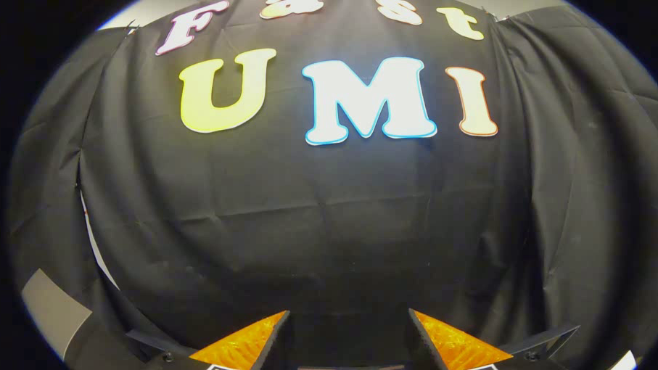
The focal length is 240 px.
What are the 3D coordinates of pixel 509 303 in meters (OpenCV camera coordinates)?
(0.666, 0.472, 0.577)

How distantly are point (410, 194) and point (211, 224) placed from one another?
58.7 cm

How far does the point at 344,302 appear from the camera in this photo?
2.124 ft

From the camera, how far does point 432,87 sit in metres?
0.639

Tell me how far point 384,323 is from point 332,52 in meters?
1.032

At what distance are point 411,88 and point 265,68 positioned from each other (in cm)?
44.6

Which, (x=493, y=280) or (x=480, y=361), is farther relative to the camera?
(x=493, y=280)

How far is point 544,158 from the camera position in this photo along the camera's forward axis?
0.515 metres

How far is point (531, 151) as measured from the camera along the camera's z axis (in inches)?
21.78

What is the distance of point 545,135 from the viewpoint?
0.520 m

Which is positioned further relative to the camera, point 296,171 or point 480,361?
point 296,171

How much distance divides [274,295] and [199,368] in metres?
0.680

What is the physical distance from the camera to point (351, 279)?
0.643 meters

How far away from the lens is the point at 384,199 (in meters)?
0.634

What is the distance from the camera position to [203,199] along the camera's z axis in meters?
0.637

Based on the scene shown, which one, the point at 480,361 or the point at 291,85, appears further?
the point at 291,85

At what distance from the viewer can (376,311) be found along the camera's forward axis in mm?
650

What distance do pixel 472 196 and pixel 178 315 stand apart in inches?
45.67

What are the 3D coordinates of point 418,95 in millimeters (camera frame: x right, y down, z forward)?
(250, -314, 621)

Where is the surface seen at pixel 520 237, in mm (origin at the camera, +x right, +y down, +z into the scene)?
(641, 172, 589)

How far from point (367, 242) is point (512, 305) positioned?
0.637 metres
